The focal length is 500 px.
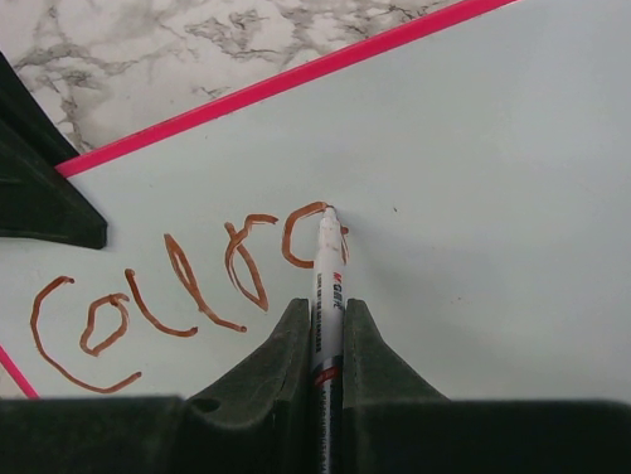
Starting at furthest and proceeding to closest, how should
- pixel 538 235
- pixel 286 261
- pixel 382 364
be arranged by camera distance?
pixel 286 261
pixel 538 235
pixel 382 364

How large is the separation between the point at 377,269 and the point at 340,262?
34 mm

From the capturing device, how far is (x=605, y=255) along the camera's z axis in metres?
0.17

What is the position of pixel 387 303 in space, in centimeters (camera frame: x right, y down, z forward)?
(2.8, 2.6, 19.3)

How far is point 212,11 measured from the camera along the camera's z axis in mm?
422

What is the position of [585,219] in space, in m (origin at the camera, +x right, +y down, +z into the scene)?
(0.094, -0.006, 0.165)

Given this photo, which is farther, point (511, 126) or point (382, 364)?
point (511, 126)

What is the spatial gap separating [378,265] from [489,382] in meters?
0.07

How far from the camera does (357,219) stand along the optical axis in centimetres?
18.1

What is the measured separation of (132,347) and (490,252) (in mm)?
160

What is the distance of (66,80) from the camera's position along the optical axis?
0.46 metres

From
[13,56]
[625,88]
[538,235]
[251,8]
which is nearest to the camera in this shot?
[625,88]

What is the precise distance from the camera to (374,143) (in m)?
0.17

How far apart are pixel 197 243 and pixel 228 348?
0.05m

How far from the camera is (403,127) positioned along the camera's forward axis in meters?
0.17

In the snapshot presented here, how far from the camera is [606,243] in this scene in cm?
16.7

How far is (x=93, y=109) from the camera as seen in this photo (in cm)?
44.6

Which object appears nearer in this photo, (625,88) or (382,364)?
(382,364)

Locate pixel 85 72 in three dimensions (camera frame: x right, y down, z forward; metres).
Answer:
(-0.204, -0.146, 0.456)

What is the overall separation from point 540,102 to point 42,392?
0.26 metres

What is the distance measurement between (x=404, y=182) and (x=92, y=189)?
11.9 centimetres

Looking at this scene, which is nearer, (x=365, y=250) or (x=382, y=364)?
(x=382, y=364)

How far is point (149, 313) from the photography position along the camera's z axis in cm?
21.6
